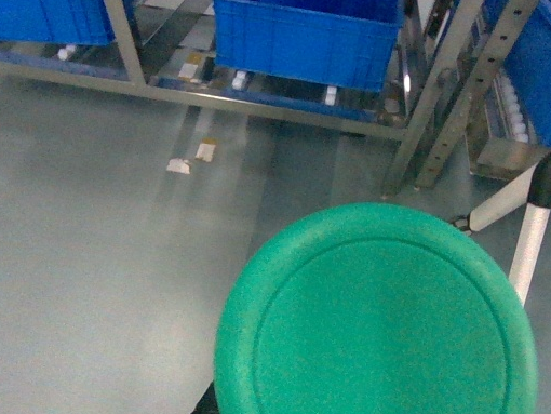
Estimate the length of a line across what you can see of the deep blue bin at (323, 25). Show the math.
Actual size ≈ 40.7 cm
Edge pixels: (215, 10), (395, 36)
Size in the image = √((395 − 215)² + (36 − 10)²) = 182 px
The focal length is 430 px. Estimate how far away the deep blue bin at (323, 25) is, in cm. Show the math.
Distance from the camera = focal length × actual size / size in the image = 430 × 40.7 / 182 = 96.2 cm
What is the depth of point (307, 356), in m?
0.066
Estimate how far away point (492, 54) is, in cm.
84.1
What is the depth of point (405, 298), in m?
0.067
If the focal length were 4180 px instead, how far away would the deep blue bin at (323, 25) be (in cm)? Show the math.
Distance from the camera = focal length × actual size / size in the image = 4180 × 40.7 / 182 = 934.8 cm
